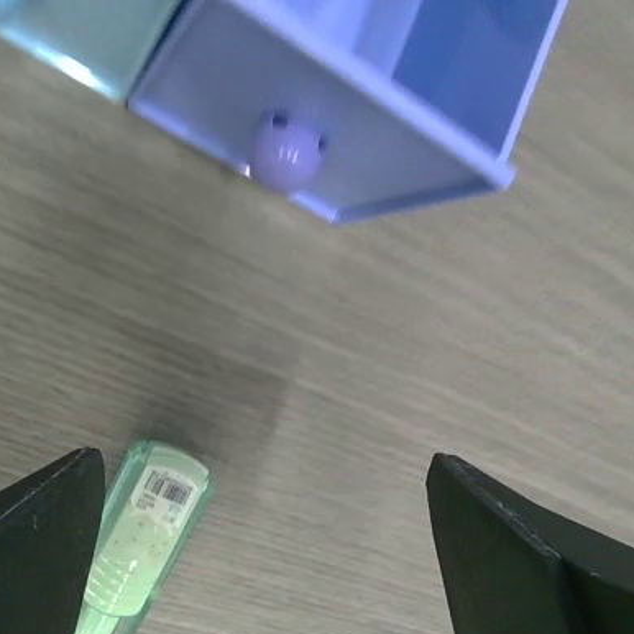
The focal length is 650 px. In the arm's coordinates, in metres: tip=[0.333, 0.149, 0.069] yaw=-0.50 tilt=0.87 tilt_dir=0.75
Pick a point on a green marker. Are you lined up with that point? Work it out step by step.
Green marker: at (161, 491)
Spot straight below the gripper: (206, 442)
Offset right in the picture: about -0.016 m
Offset up in the picture: about -0.011 m
Picture right, in the arm's axes = (cos(yaw), sin(yaw)) = (cos(-0.50), sin(-0.50)) = (0.878, -0.479)
Picture up, in the arm's axes = (-sin(yaw), cos(yaw)) = (0.479, 0.878)
Move = offset right * picture right + offset up * picture up = -0.016 * (0.878, -0.479) + (-0.011) * (0.479, 0.878) = (-0.019, -0.002) m
New position = tip + move = (0.333, 0.149) + (-0.019, -0.002) = (0.314, 0.147) m
Length of the move = sqrt((-0.019)^2 + (-0.002)^2) = 0.019 m
Lined up (within 0.02 m)? 0.019 < 0.02, so yes
